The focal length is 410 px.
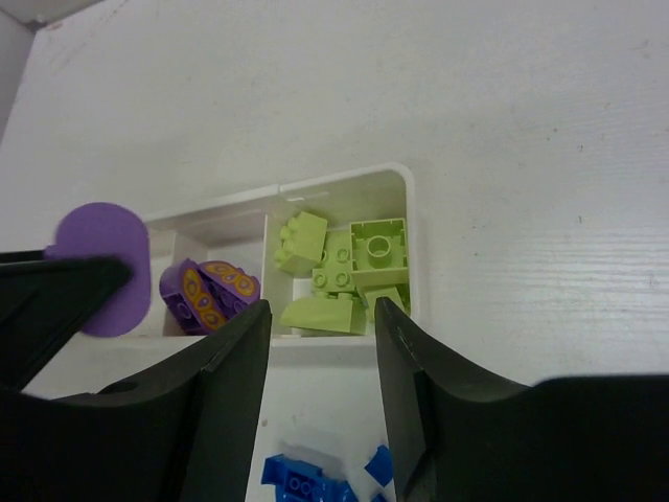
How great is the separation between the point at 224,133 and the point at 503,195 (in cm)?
25.8

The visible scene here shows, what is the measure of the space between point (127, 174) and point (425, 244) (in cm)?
33.9

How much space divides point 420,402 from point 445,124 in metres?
0.25

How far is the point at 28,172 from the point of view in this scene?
1.768 ft

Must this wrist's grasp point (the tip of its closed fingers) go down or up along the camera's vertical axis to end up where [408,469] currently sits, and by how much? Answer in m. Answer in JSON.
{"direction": "down", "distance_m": 0.027}

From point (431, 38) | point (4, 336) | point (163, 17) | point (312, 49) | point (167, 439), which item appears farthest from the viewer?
point (163, 17)

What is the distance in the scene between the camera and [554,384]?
3.5 centimetres

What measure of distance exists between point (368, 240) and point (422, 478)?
0.17m

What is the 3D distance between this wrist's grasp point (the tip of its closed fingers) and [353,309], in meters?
0.10

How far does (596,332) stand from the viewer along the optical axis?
8.54 inches

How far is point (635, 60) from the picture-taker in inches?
9.54

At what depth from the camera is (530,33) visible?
10.85 inches

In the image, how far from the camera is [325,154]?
0.33 metres

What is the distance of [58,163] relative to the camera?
510 mm

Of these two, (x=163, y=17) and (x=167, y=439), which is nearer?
(x=167, y=439)

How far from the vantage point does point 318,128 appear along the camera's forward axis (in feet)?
1.11

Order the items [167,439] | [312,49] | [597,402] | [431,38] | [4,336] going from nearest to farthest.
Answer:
[597,402], [167,439], [4,336], [431,38], [312,49]

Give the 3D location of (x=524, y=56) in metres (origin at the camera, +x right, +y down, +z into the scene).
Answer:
(0.125, -0.132, 0.273)

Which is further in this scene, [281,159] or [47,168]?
[47,168]

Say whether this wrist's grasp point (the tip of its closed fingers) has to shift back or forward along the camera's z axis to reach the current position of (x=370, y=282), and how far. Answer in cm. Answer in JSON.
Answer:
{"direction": "forward", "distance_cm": 8.4}

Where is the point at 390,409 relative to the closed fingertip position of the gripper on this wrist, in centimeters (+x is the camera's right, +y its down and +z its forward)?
(2.0, 2.4, -3.4)

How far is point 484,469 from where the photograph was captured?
0.05 metres

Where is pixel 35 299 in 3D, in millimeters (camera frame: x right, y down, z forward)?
(-125, 19, 170)

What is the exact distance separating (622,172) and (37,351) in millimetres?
305

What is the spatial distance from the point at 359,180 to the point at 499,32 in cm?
15.7

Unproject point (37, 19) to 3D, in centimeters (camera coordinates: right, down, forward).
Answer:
(-48.0, -37.6, 65.6)
